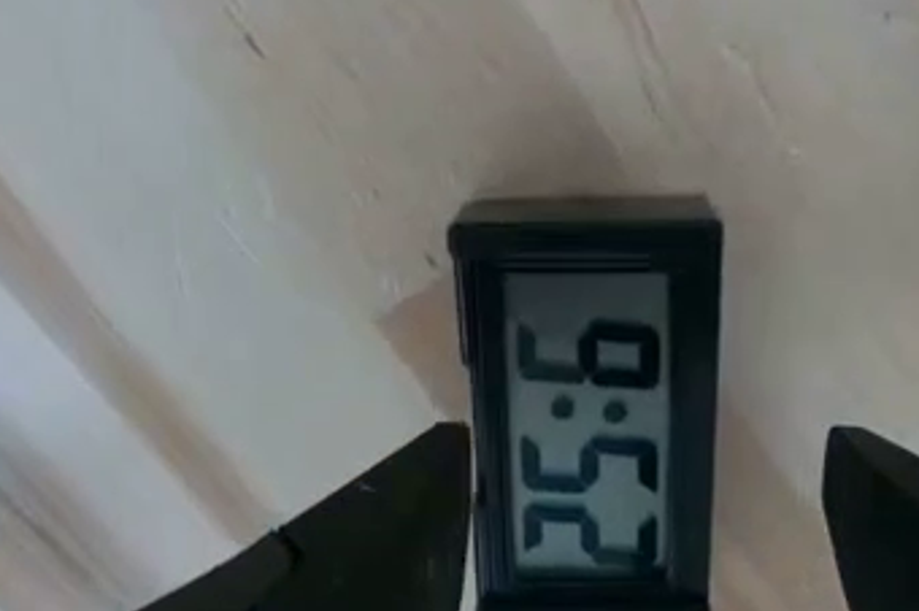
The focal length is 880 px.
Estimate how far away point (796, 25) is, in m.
0.11
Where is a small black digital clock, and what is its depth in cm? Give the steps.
Location: (590, 417)
Edges: (474, 416), (712, 416)
Span in pixels = 712 - 474 = 238 px
True span ≈ 3.1 cm
Depth = focal length * true span / span in pixels = 880 * 3.1 / 238 = 11.5 cm
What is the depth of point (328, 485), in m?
0.14
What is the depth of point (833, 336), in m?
0.12
